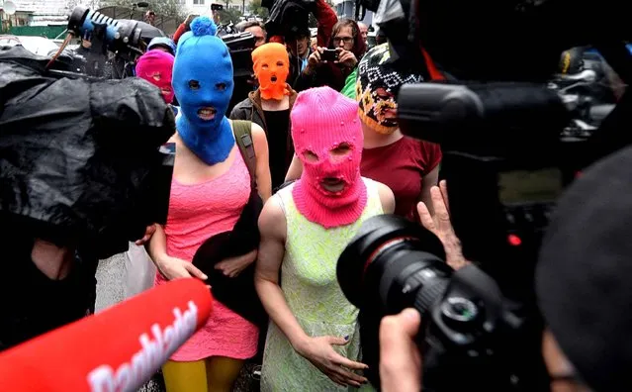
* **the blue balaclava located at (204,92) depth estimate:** 8.9 feet.
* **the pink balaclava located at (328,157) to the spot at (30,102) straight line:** 2.7 feet.
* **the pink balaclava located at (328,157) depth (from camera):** 7.8 feet.
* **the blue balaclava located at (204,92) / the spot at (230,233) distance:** 1.4 feet.
